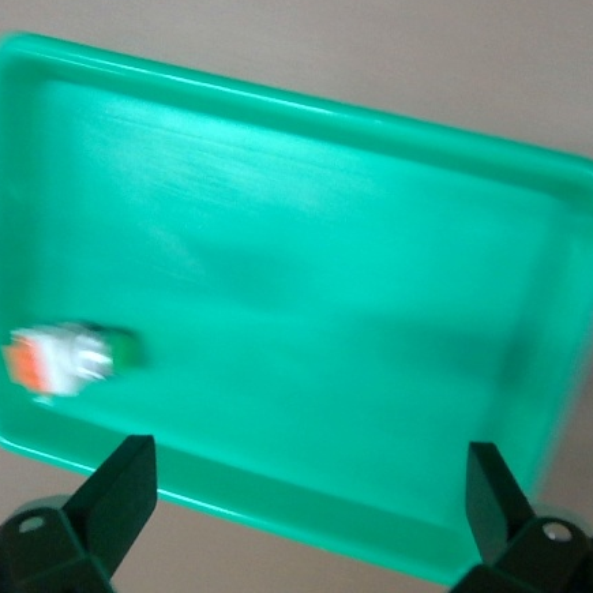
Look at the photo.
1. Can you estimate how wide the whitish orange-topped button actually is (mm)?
43 millimetres
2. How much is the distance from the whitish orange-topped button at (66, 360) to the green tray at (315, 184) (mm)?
176 millimetres
